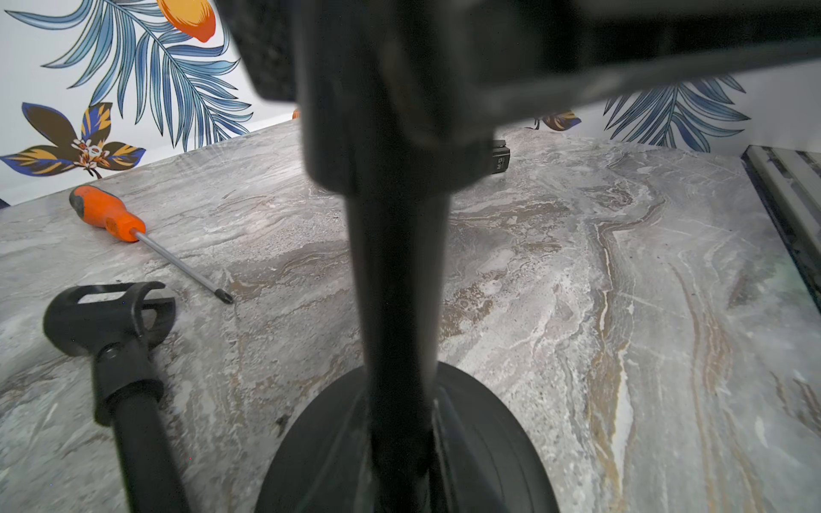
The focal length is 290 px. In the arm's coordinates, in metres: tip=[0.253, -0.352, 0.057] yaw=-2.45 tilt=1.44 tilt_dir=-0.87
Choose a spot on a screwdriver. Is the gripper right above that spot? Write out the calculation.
Screwdriver: pixel (101, 209)
Spot straight below the gripper: (409, 471)
Error right in the picture ≈ -0.279 m
Error up in the picture ≈ 0.183 m
Picture right, in the arm's axes = (cos(yaw), sin(yaw)) = (cos(-2.45), sin(-2.45)) = (-0.770, -0.638)
Picture up, in the arm's axes = (-sin(yaw), cos(yaw)) = (0.638, -0.770)
Move = error right · picture right + error up · picture up = -0.279 · (-0.770, -0.638) + 0.183 · (0.638, -0.770) = (0.332, 0.037) m
New position = tip + move = (0.253, -0.352) + (0.332, 0.037) = (0.585, -0.315) m
Length of the move = √(0.332² + 0.037²) = 0.334 m
Lined up (within 0.02 m)? 0.334 ≥ 0.02, so no
